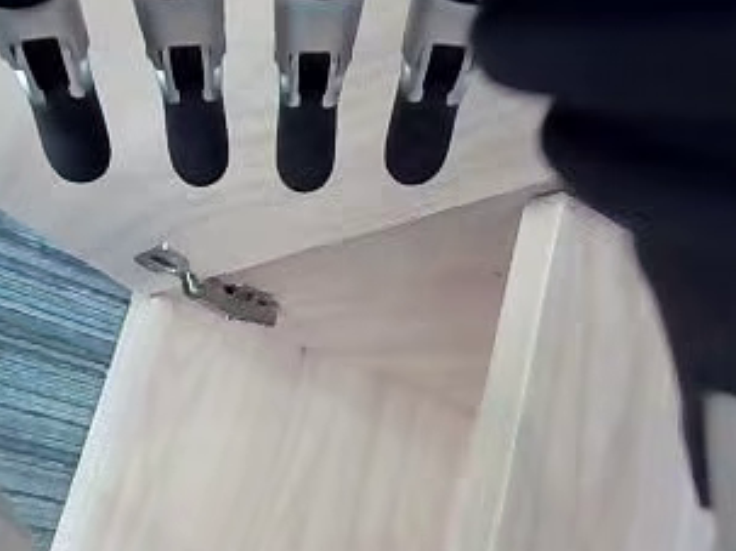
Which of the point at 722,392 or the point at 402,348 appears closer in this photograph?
the point at 722,392

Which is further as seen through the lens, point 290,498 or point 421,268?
point 290,498

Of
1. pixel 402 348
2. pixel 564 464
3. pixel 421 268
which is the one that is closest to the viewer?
pixel 564 464

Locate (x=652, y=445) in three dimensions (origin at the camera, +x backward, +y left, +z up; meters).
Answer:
(-0.267, -0.098, -0.060)

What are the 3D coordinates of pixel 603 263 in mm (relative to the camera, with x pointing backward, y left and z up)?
(-263, -80, 4)

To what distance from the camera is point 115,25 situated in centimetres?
26.5

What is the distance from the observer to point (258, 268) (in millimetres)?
444

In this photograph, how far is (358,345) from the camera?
578 millimetres

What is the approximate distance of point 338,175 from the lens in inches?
11.81

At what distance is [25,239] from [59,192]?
0.167 metres

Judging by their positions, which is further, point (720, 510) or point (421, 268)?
point (421, 268)

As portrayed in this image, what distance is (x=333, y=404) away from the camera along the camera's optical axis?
2.133ft

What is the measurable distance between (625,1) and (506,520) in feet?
0.665

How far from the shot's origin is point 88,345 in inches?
23.87

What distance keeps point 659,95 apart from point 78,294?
0.619 metres

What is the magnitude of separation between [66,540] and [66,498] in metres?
0.041

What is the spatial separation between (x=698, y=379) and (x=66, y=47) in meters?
0.102

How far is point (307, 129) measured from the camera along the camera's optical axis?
0.157 metres

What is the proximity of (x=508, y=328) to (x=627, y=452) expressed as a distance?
2.30 inches

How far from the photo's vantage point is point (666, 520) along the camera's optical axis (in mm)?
266

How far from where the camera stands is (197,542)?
566 mm

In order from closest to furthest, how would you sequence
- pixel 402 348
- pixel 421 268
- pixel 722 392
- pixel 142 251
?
pixel 722 392 < pixel 421 268 < pixel 142 251 < pixel 402 348

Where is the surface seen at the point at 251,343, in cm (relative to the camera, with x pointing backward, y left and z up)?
(-61.1, 9.8, -5.8)
